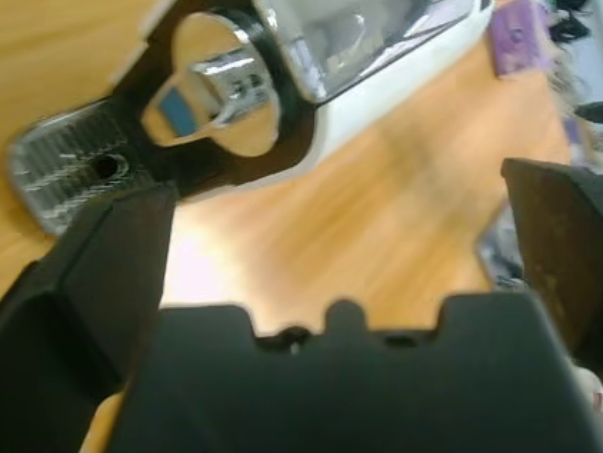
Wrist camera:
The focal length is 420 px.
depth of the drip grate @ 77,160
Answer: Estimated at 28.6 cm.
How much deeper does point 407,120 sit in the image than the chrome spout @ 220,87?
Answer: Point 407,120 sits 39.3 cm further back.
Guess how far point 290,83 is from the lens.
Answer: About 17.4 cm from the camera.
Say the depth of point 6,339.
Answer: Roughly 7.0 cm from the viewpoint.
